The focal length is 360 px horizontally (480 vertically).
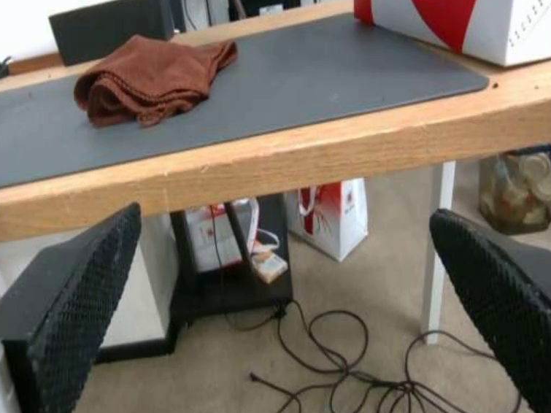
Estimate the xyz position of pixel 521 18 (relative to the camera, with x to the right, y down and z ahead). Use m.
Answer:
(0.202, -0.116, 0.305)

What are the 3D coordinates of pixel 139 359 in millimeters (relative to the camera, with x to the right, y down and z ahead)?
(-493, 413, 1258)

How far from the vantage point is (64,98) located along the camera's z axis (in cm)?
48.6

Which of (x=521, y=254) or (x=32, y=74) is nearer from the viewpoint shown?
(x=521, y=254)

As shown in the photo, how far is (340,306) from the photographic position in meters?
1.294

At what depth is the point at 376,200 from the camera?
1700mm

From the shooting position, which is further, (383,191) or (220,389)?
(383,191)

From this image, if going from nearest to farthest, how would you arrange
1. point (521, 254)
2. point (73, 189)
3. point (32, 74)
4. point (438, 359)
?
point (521, 254)
point (73, 189)
point (32, 74)
point (438, 359)

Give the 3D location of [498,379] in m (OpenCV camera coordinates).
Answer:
(0.611, 0.358, 1.027)

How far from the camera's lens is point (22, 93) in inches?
22.44

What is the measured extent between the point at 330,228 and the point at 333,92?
1165 mm

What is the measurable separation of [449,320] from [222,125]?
1.104 metres

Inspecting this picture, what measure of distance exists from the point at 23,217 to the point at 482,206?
5.630 ft

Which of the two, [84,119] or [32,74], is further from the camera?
[32,74]

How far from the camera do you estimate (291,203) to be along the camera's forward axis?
1.644 metres

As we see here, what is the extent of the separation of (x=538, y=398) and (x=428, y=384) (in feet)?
3.557

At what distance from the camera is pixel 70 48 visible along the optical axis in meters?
0.735

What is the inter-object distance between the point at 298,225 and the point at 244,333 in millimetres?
516

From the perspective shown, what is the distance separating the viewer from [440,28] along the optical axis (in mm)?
379

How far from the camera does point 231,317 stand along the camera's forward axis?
4.362 ft

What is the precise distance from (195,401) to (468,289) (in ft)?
3.720

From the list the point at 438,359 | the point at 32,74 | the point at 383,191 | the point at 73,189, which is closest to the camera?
the point at 73,189

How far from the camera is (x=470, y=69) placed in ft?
1.083
